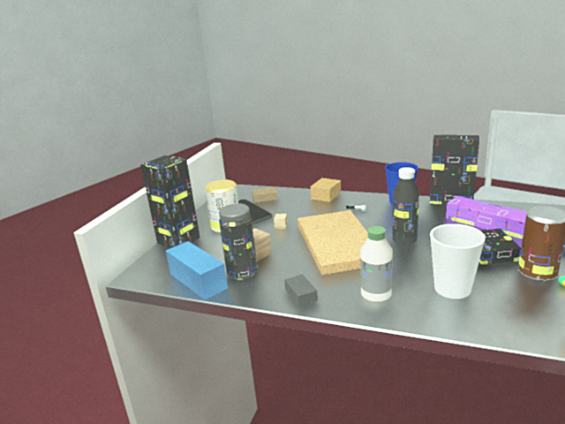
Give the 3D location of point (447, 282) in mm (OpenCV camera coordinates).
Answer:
(284, 121, 823)

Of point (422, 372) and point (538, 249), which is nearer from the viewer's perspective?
point (538, 249)

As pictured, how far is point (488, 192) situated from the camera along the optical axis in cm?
237.9

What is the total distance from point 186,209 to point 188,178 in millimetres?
70

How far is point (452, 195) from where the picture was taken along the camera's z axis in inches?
46.00

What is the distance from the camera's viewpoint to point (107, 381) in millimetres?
2041

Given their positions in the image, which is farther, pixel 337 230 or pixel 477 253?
pixel 337 230

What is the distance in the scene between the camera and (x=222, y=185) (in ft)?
3.67

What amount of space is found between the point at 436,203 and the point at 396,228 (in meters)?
0.23

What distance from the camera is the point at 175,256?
937 mm

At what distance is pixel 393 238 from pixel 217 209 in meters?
0.40

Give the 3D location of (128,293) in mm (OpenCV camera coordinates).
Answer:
(-306, 162, 950)

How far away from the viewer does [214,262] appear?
2.961 feet

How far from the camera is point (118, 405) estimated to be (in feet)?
6.28

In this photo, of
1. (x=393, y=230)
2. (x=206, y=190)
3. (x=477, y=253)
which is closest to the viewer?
(x=477, y=253)

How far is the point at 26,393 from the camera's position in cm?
201.2

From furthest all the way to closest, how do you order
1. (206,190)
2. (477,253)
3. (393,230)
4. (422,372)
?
(422,372), (206,190), (393,230), (477,253)

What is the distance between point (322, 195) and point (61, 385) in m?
1.53

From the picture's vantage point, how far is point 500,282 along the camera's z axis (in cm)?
86.8

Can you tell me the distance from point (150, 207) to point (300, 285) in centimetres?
41.4

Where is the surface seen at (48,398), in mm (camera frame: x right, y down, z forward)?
(-969, 772, 1975)

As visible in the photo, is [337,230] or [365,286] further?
[337,230]

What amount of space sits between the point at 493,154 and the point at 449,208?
4.744 ft
